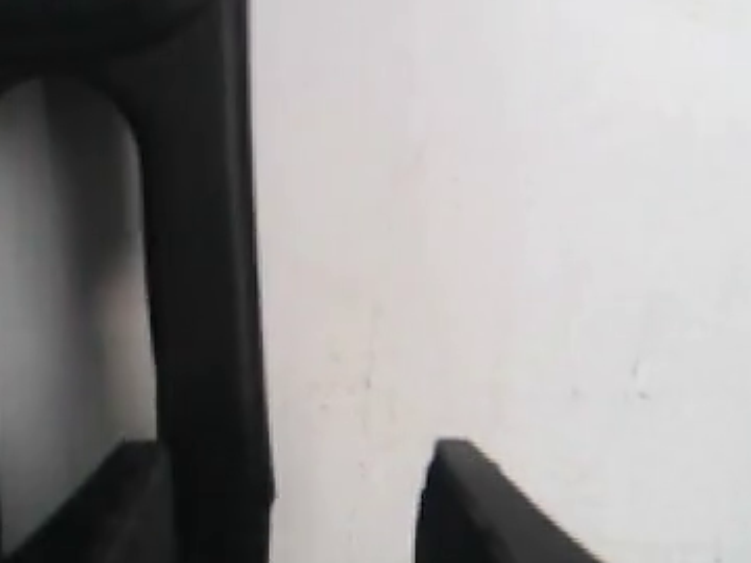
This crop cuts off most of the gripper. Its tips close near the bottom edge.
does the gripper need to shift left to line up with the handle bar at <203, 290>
Yes.
